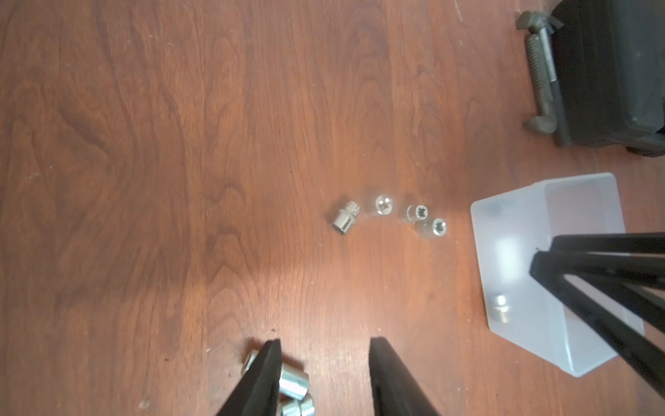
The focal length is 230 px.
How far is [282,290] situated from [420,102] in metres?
0.225

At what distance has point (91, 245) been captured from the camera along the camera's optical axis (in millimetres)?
151

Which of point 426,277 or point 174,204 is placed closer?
point 174,204

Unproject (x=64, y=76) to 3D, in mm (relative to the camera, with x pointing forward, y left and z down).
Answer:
(155, 176, -86)

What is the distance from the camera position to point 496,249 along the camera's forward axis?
0.746ft

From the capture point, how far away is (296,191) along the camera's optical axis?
197 mm

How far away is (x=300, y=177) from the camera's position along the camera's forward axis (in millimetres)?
200

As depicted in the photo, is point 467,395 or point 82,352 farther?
point 467,395

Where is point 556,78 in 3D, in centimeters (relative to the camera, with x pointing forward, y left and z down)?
(30.4, -29.8, -16.5)

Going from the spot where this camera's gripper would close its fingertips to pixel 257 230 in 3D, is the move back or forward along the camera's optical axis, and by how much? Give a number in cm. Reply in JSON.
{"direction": "forward", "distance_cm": 8.9}

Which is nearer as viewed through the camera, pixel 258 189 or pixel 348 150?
pixel 258 189

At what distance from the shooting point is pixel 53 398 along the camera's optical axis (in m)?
0.139

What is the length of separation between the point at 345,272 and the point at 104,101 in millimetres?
213

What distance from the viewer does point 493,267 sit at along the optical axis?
0.762ft

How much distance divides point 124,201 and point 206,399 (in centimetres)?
14.1

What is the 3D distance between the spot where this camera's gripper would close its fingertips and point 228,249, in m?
0.114

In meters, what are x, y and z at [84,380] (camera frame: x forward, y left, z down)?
(0.144, 0.152, 0.097)

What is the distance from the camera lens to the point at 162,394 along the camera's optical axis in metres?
0.156

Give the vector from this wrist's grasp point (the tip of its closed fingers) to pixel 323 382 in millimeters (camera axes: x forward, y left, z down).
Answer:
(94, 3, 78)

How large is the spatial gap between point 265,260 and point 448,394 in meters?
0.214

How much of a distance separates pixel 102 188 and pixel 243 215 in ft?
0.299

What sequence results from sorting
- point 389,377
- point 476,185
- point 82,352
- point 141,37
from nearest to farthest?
point 389,377, point 82,352, point 141,37, point 476,185

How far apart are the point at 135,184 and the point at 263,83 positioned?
0.121 m

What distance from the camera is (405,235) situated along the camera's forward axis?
227 mm

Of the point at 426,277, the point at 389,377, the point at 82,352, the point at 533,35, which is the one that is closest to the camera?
the point at 389,377

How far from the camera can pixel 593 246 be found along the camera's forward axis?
0.135m

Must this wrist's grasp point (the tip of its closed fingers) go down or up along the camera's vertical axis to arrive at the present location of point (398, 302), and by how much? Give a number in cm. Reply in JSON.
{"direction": "down", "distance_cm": 2.7}
